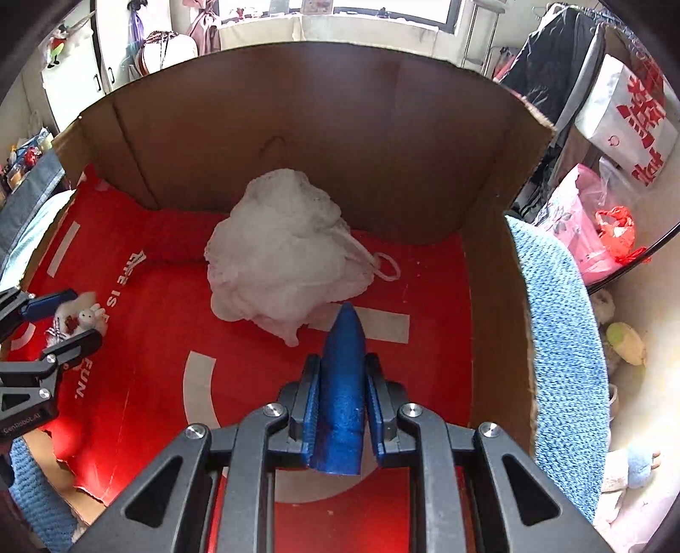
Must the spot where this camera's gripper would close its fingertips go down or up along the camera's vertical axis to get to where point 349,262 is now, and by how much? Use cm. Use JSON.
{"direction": "up", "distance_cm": 5.4}

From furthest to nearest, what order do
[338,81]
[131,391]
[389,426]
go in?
1. [131,391]
2. [338,81]
3. [389,426]

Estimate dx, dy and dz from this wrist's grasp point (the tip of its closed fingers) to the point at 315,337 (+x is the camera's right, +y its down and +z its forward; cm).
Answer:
(-1.7, -1.0, 3.2)

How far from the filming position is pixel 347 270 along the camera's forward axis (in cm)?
13.7

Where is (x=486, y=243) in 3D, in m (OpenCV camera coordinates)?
(0.086, -0.031, 0.134)

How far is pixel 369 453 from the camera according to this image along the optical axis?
12.8cm

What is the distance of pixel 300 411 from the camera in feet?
0.247

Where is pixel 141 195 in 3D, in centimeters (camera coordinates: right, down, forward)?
(-19.9, -9.9, 18.9)

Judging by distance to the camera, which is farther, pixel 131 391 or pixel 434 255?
pixel 434 255

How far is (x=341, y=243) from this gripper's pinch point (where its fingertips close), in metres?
0.064

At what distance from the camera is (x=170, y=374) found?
138 mm

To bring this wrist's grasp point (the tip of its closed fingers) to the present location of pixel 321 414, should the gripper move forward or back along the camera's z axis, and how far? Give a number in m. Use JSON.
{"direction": "back", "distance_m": 0.033}

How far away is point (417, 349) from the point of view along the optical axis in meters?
0.160

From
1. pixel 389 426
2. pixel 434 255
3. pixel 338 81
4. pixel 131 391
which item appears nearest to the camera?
pixel 389 426

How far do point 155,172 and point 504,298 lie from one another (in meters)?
0.267

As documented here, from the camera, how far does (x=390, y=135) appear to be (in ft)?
0.406

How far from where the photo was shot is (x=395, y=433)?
2.70 inches

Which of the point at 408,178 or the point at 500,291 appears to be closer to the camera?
the point at 500,291

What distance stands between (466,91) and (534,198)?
42.83 inches

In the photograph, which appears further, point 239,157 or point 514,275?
point 239,157

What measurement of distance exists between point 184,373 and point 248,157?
0.483ft

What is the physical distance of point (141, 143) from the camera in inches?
5.28

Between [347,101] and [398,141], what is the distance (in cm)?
3.7

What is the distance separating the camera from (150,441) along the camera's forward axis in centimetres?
11.4

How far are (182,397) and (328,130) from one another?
183 millimetres

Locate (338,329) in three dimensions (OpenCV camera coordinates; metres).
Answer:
(-0.001, 0.016, 0.121)

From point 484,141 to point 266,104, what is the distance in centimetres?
12.4
